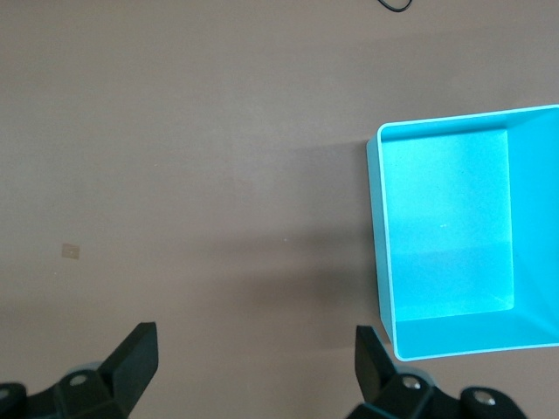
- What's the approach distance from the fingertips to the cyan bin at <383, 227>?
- 11.7 in more.
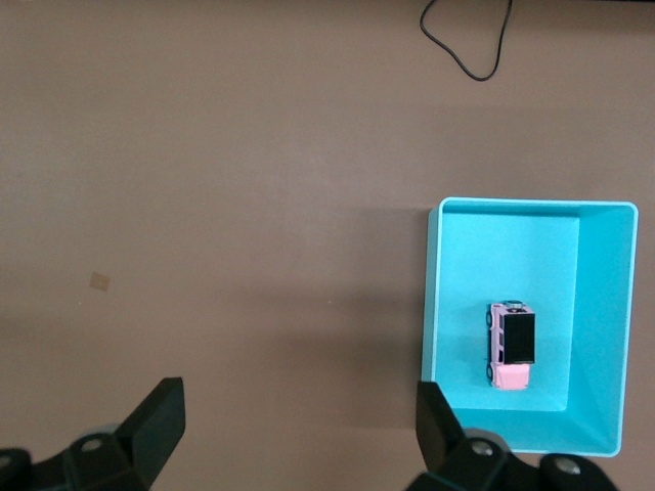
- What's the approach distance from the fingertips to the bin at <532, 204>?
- 12.5 in more.
